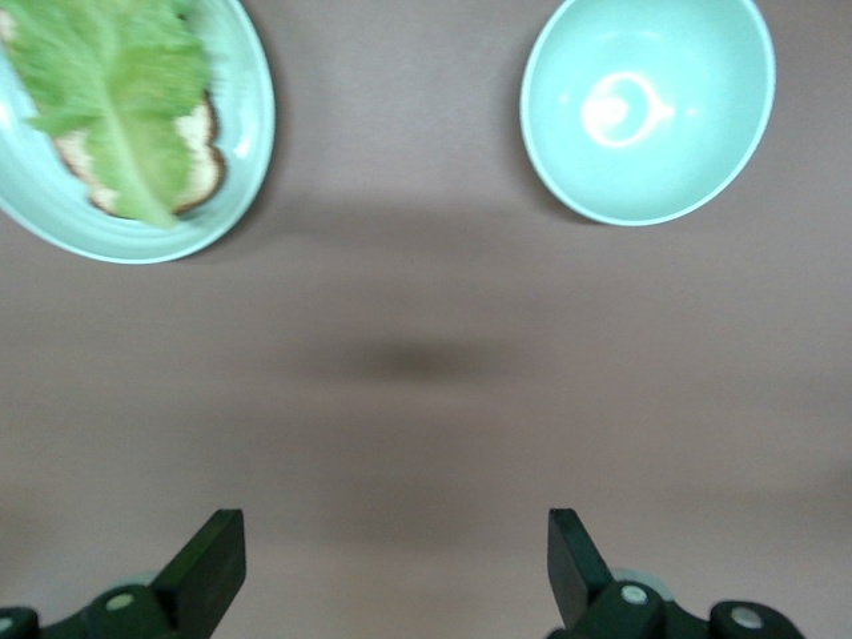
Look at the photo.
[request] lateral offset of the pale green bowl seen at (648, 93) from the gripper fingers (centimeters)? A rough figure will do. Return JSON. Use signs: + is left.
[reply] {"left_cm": -14}
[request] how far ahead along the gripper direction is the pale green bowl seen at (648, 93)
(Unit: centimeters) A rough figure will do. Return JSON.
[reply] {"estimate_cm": 17}
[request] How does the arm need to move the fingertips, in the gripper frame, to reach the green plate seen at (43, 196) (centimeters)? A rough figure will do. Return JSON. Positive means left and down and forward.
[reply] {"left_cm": 24, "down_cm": -13, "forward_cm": 18}
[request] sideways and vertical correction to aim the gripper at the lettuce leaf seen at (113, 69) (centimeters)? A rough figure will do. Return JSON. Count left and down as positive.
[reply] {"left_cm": 17, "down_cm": -20}
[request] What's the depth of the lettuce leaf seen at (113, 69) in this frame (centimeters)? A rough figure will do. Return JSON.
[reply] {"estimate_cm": 29}
